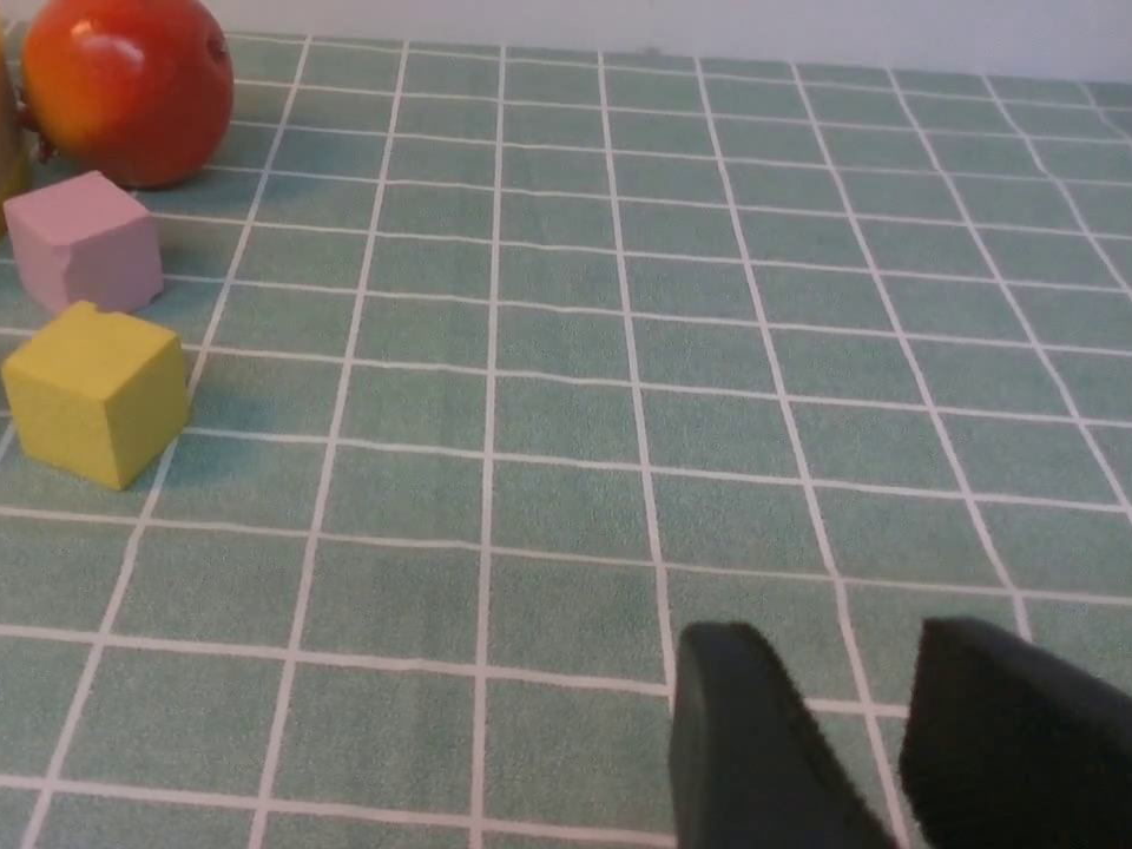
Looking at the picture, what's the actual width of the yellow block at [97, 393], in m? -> About 0.054 metres
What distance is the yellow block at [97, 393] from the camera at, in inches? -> About 11.2 inches
